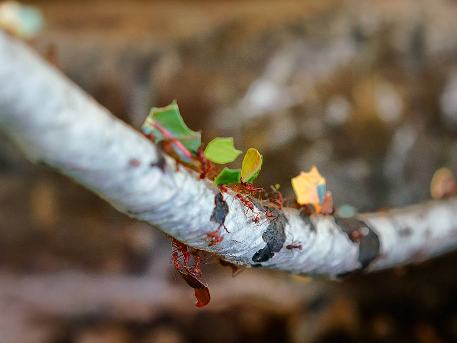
From the pale green object on branch near 221,150 to the serrated leaf piece near 172,129 it is 1.4 cm.
The orange leaf fragment near 310,188 appears at a camera distance of 15.4 cm.
From the spot at pixel 230,210 to the orange leaf fragment near 310,188 it is 4.1 cm.
Of the spot at pixel 221,237 and the spot at pixel 317,205, the one with the larger depth is the spot at pixel 317,205.
Relative to the camera, the pale green object on branch near 221,150 sits at a depth of 11.9 cm.
The vector from the spot at pixel 317,205 to the spot at pixel 229,222 has a length of 4.5 cm.
Seen from the camera, the serrated leaf piece near 172,129 lies at a depth of 11.7 cm.
